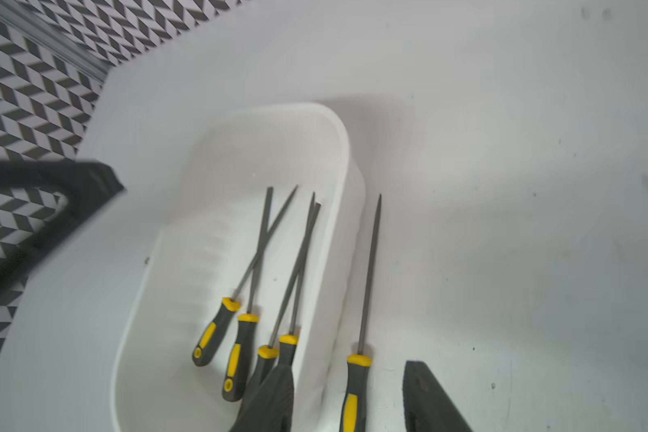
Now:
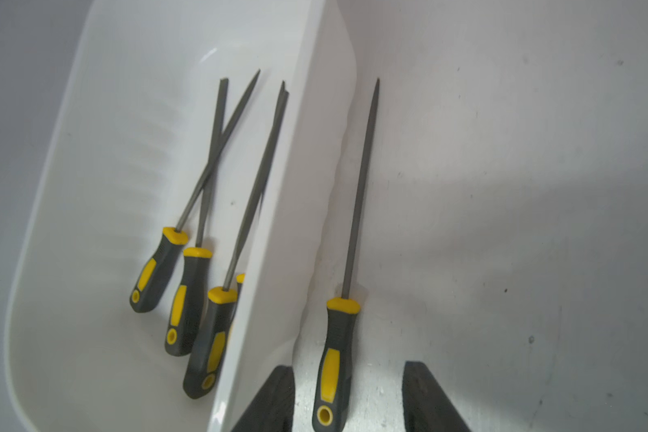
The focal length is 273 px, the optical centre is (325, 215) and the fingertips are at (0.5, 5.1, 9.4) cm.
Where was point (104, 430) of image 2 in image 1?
out of view
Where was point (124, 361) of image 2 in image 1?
[187, 405]
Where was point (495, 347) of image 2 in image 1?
[468, 391]
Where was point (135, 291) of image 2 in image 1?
[197, 348]
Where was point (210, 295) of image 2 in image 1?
[259, 351]
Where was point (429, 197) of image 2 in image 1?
[418, 279]
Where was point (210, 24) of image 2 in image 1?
[263, 154]
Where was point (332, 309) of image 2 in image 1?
[351, 362]
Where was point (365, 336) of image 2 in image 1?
[375, 384]
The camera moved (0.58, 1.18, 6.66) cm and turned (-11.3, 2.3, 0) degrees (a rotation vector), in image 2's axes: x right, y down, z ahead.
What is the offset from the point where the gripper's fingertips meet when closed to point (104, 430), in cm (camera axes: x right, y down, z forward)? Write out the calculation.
Same point in image 1: out of view, so can't triangulate
Estimated depth ≈ 13.0 cm
Right of the camera ≈ -10.7 cm
Down from the camera ≈ 9.6 cm
From the fingertips = (right, down, depth) - fingertips = (-10.7, 9.6, 13.0) - (0.5, 5.1, 9.4) = (-11.2, 4.5, 3.6) cm
Is that point where the fingertips would close? no
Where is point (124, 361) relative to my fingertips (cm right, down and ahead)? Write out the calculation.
Same point in image 1: (187, 405)
Lens distortion: small
With the camera's turn undone = (187, 405) rotated by (11.3, -2.3, 0) degrees = (189, 337)
Parallax in x = 189 - 124 = 65 px
Pixels from centre = 189 - 325 = -136 px
Depth = (focal length · move right - pixels from centre · move ahead) / parallax = (273 · 0.58 - (-136) · 6.66) / 65 = (158.34 - (-905.76)) / 65 = 1064.1 / 65 = 16.4 cm
Right of the camera ≈ -12.3 cm
Down from the camera ≈ 8.3 cm
From the fingertips = (right, down, depth) - fingertips = (-12.3, 8.3, 16.4) - (0.5, 5.1, 9.4) = (-12.8, 3.2, 7.0) cm
Is that point where the fingertips would close? no
